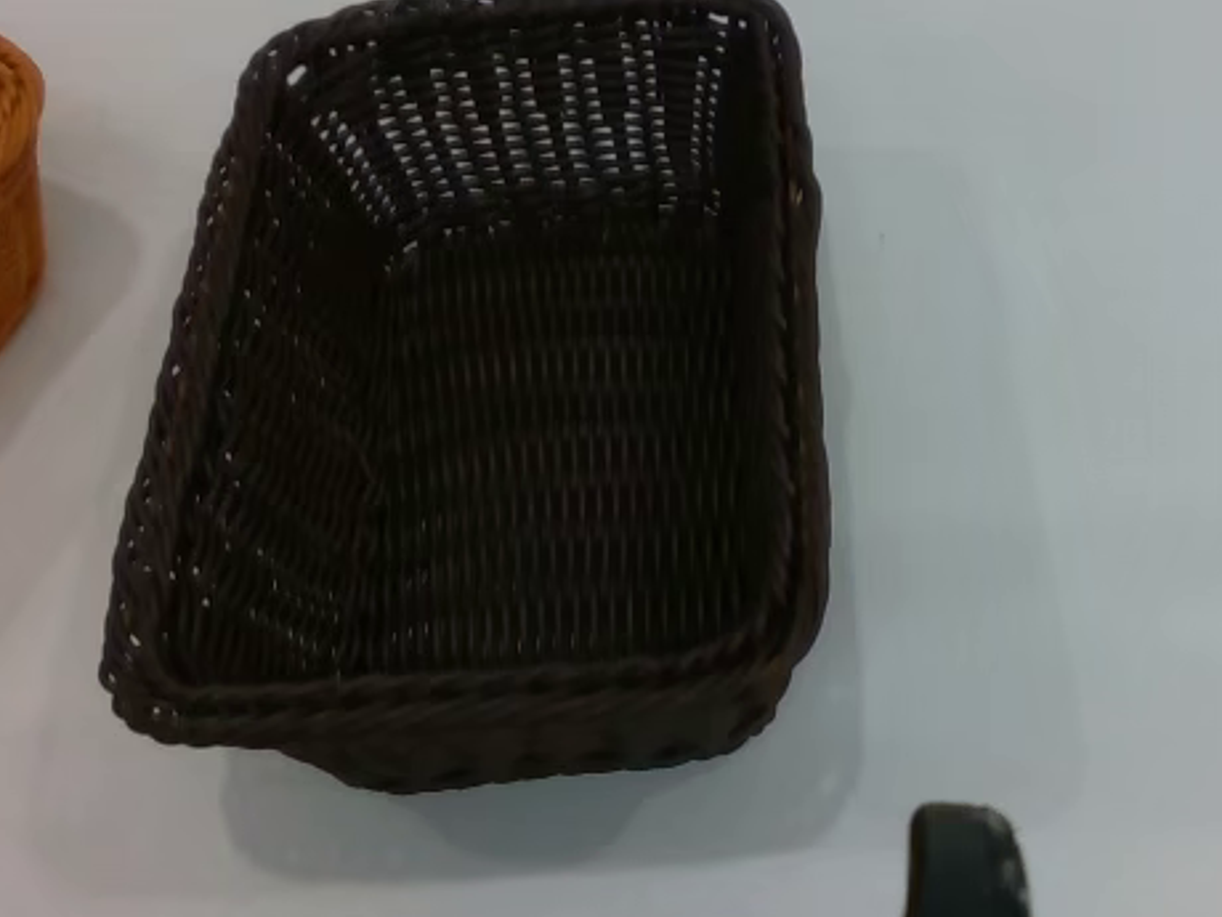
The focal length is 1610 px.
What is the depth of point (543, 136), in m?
0.609
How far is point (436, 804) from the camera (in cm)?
49.7
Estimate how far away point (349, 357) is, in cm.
57.6
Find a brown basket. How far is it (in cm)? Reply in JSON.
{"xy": [479, 503], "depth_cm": 55.1}
